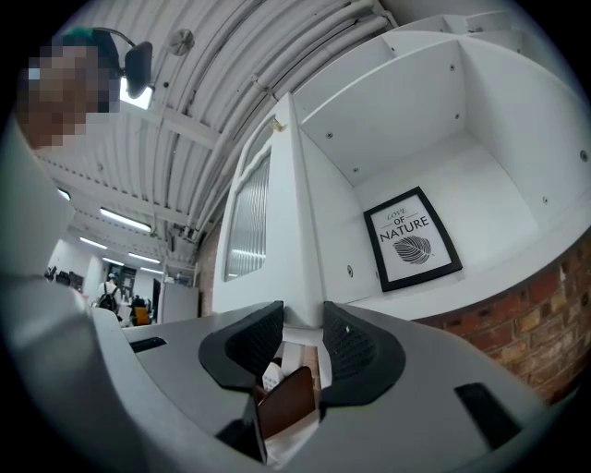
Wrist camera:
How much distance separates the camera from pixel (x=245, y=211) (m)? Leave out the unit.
0.277

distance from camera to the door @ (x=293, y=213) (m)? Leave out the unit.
0.135

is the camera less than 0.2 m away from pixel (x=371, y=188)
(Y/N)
N

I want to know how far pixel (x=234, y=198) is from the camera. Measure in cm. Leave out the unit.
35.3

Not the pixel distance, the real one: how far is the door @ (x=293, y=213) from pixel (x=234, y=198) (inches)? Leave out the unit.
11.3

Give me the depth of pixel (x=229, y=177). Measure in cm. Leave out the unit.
145.5

